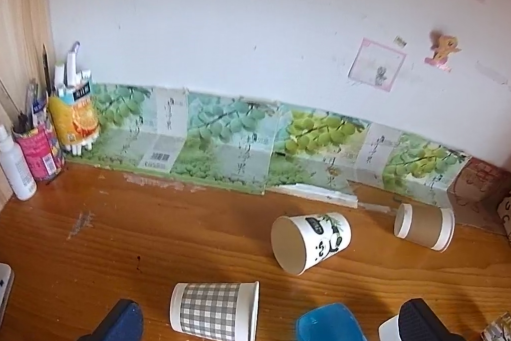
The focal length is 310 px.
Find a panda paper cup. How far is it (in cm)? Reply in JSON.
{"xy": [312, 242], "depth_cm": 35.1}
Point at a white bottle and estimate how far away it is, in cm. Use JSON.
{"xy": [15, 165], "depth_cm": 34.9}
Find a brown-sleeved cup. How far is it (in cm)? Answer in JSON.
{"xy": [425, 225], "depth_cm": 40.7}
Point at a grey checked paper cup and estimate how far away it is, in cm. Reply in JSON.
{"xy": [215, 313], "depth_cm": 28.1}
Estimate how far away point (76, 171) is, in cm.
45.0
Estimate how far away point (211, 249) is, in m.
0.398
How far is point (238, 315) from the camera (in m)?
0.279
